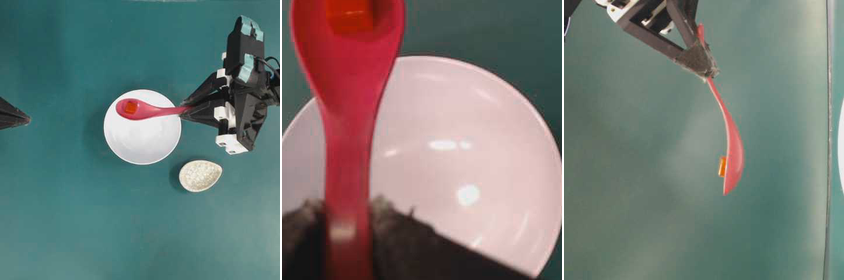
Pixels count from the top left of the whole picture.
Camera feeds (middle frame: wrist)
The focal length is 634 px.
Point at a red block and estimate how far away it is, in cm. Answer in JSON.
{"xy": [347, 2], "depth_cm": 16.6}
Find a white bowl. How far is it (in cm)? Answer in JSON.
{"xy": [475, 169], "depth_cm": 36.6}
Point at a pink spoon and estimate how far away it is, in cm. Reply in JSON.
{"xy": [347, 134], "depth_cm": 16.4}
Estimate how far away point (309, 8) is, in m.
0.17
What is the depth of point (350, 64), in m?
0.17
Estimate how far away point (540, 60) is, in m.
0.40
